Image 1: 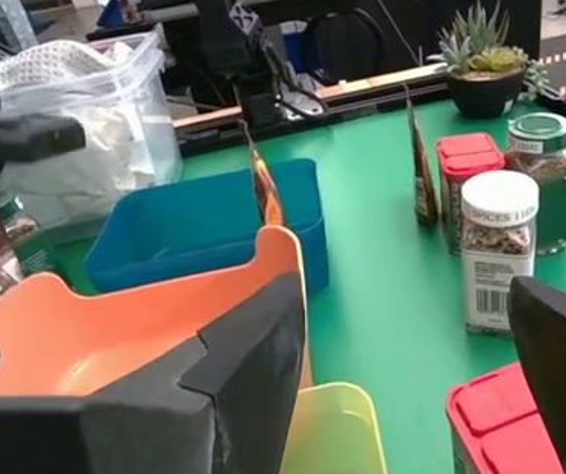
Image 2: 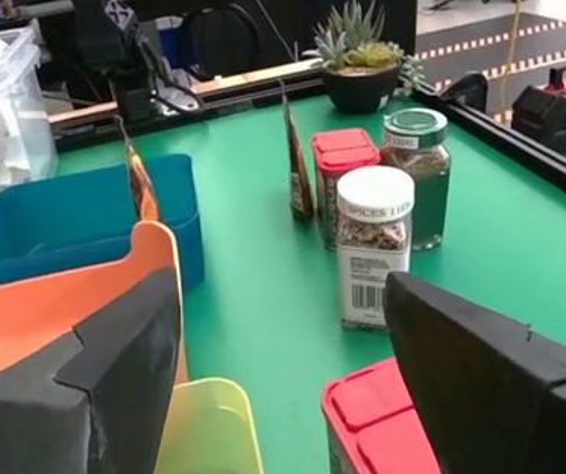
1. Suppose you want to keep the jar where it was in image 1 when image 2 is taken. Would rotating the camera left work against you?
no
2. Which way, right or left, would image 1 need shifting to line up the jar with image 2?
left
